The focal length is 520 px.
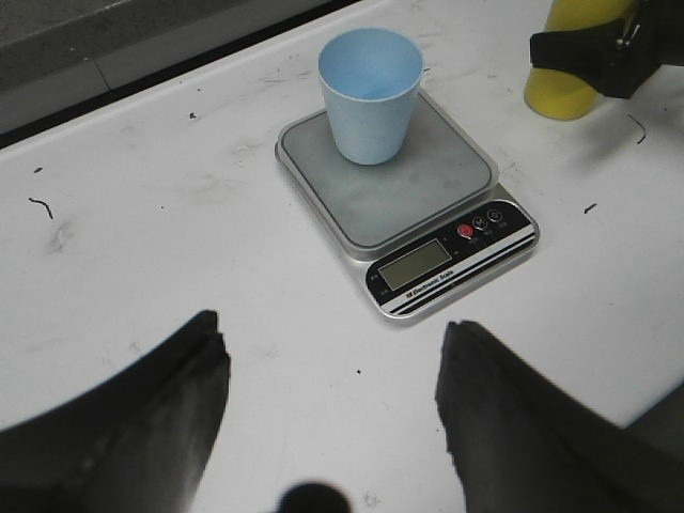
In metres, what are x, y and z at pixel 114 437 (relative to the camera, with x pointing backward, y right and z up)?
(-0.069, -0.030, -0.027)

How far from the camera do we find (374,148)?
40.1 centimetres

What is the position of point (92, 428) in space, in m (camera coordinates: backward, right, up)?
(-0.071, -0.034, -0.026)

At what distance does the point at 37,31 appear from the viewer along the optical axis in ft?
1.430

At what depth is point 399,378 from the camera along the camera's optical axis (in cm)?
37.0

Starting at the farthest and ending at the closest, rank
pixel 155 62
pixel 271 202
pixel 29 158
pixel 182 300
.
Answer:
pixel 155 62
pixel 29 158
pixel 271 202
pixel 182 300

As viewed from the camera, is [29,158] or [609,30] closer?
[609,30]

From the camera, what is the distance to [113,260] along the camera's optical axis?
429mm

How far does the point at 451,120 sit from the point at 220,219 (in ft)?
0.706

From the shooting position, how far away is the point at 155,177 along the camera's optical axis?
473mm

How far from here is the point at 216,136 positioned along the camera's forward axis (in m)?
0.498

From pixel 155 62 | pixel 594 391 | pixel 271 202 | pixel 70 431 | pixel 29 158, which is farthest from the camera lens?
pixel 155 62

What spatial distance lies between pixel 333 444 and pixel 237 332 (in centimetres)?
10.7

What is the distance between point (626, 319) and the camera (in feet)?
1.276

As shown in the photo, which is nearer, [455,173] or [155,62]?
[455,173]

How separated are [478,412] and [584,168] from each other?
42.1 centimetres

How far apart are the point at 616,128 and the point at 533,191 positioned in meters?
0.112

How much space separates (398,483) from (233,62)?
1.403 feet

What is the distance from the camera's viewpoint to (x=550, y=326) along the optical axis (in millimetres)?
388

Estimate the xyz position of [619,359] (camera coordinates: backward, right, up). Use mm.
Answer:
(-373, 195, -90)

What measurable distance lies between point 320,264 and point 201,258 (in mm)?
97

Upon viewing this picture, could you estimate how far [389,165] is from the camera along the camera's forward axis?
1.392ft

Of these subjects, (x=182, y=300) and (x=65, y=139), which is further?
(x=65, y=139)
